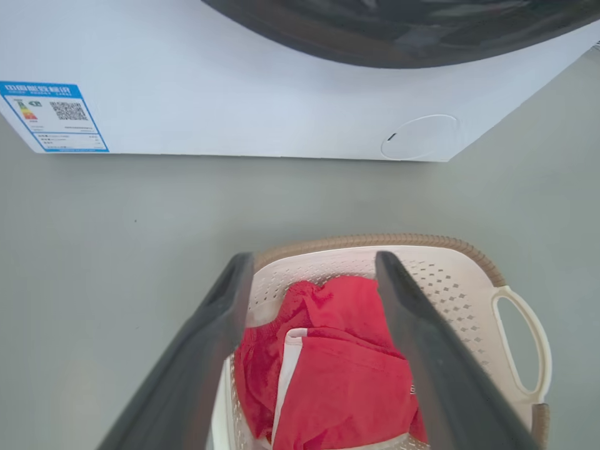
**Estimate depth: the basket at (x=452, y=280). (in cm) Digits only.**
33.3

**What is the depth value of point (x=427, y=161) in cm? Digits only.**
49.7

**Which is closest to the camera between point (x=377, y=51) and point (x=551, y=115)?**
point (x=377, y=51)

**Tell me the distance from the camera to point (x=133, y=323). (in cm) Digits only.**
34.0

**Estimate the distance from the camera to point (x=512, y=179). (in cm) Digits only.**
56.5

**Can you see whether point (x=417, y=37) or point (x=592, y=390) is farther from the camera?**
point (x=592, y=390)

**Report the point-to-point distance between point (x=427, y=161) and the basket at (x=452, y=280). (in cm) Digits only.**
23.9

